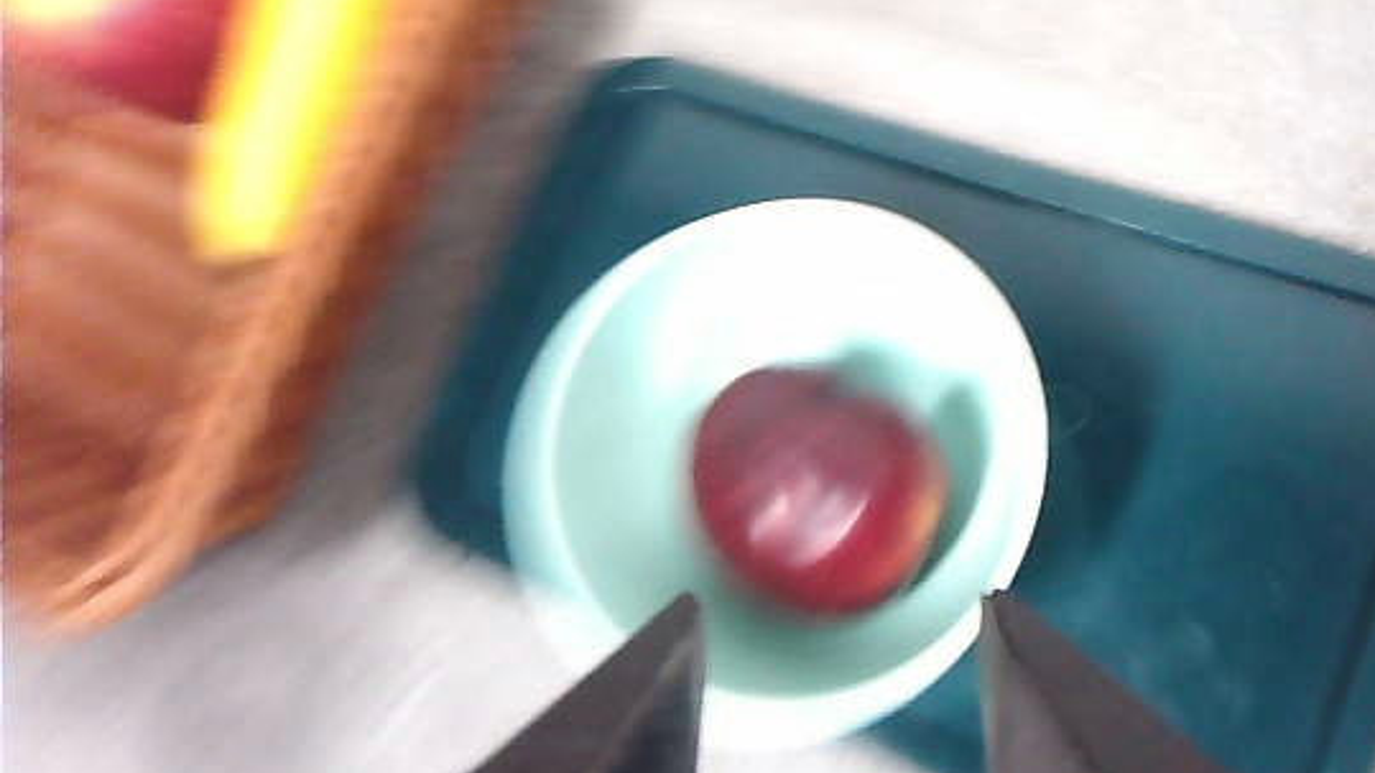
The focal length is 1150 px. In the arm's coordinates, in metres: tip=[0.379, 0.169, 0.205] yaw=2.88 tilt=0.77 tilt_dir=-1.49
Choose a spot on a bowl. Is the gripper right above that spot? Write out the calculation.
Bowl: pixel (588, 434)
Going straight down, the gripper lands at: (1051, 708)
Offset right in the picture ~ -0.103 m
Offset up in the picture ~ 0.061 m
Picture right, in the arm's axes = (cos(yaw), sin(yaw)) = (cos(2.88), sin(2.88)) = (-0.966, 0.259)
Picture up, in the arm's axes = (-sin(yaw), cos(yaw)) = (-0.259, -0.966)
Move = offset right * picture right + offset up * picture up = -0.103 * (-0.966, 0.259) + 0.061 * (-0.259, -0.966) = (0.084, -0.086) m
Goal = tip + move = (0.379, 0.169) + (0.084, -0.086) = (0.463, 0.083) m
Distance to move = sqrt(0.084**2 + (-0.086)**2) = 0.120 m
Lined up (within 0.02 m)? 0.120 >= 0.02, so no
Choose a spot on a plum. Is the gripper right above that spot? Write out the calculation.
Plum: pixel (817, 485)
Going straight down, the gripper lands at: (1051, 708)
Offset right in the picture ~ -0.040 m
Offset up in the picture ~ 0.043 m
Picture right, in the arm's axes = (cos(yaw), sin(yaw)) = (cos(2.88), sin(2.88)) = (-0.966, 0.259)
Picture up, in the arm's axes = (-sin(yaw), cos(yaw)) = (-0.259, -0.966)
Move = offset right * picture right + offset up * picture up = -0.040 * (-0.966, 0.259) + 0.043 * (-0.259, -0.966) = (0.028, -0.052) m
Goal = tip + move = (0.379, 0.169) + (0.028, -0.052) = (0.407, 0.117) m
Distance to move = sqrt(0.028**2 + (-0.052)**2) = 0.059 m
Lined up (within 0.02 m)? 0.059 >= 0.02, so no
